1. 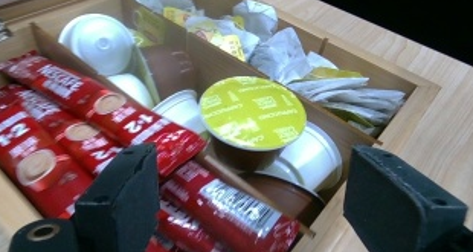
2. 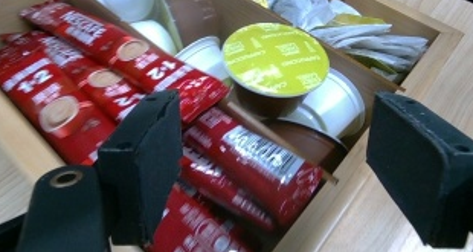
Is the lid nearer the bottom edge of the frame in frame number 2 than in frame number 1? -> no
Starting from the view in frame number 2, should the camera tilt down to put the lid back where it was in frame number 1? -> no
